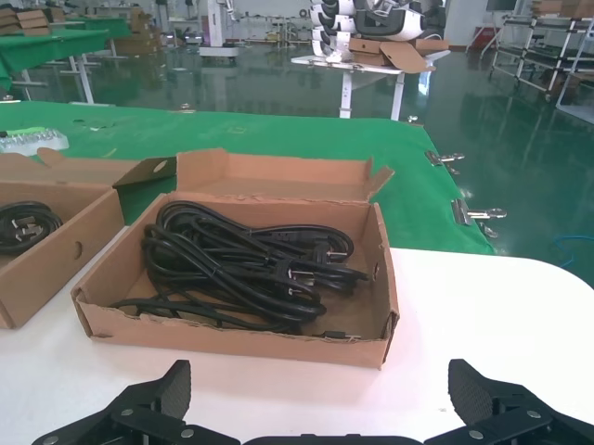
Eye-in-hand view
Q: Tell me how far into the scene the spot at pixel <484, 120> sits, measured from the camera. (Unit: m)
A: 3.176 m
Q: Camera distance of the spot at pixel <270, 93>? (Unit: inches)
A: 143.7 in
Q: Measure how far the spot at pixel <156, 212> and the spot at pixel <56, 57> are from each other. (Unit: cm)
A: 295.9 cm
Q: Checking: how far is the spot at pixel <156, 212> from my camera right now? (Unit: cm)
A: 38.8 cm
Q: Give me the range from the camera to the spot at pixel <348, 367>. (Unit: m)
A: 0.274 m
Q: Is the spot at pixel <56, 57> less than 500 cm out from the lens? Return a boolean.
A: true
